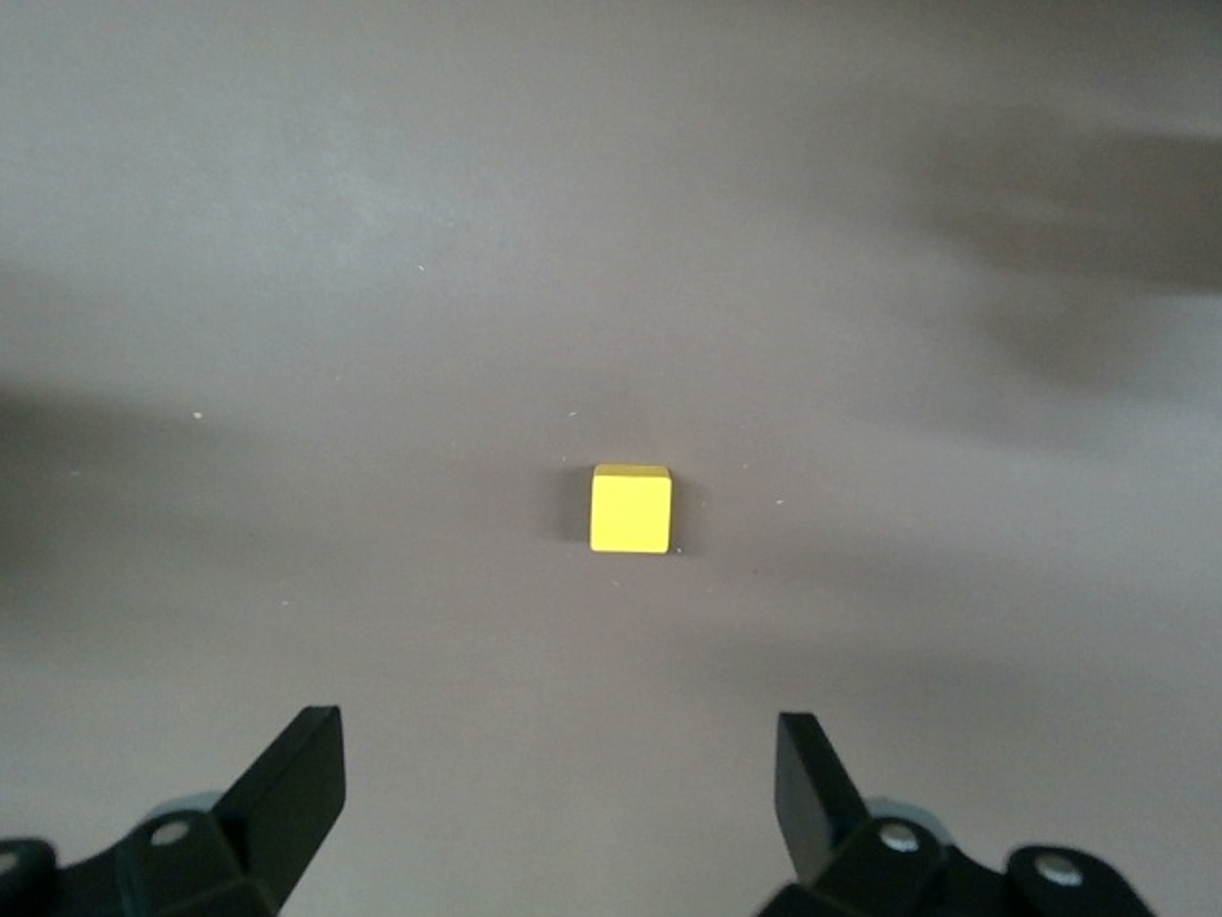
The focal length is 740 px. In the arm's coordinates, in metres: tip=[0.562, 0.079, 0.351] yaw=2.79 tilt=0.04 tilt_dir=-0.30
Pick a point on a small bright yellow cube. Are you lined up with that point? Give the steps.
Small bright yellow cube: at (631, 511)
Going straight down, the gripper lands at: (614, 499)
Offset right in the picture ≈ 0.010 m
Offset up in the picture ≈ -0.008 m
Picture right, in the arm's axes = (cos(yaw), sin(yaw)) = (cos(2.79), sin(2.79)) = (-0.939, 0.344)
Picture up, in the arm's axes = (-sin(yaw), cos(yaw)) = (-0.344, -0.939)
Move = offset right × picture right + offset up × picture up = 0.010 × (-0.939, 0.344) + (-0.008) × (-0.344, -0.939) = (-0.007, 0.011) m
New position = tip + move = (0.562, 0.079) + (-0.007, 0.011) = (0.555, 0.090) m
Length of the move = √((-0.007)² + 0.011²) = 0.013 m
Lined up (within 0.02 m)? 0.013 < 0.02, so yes
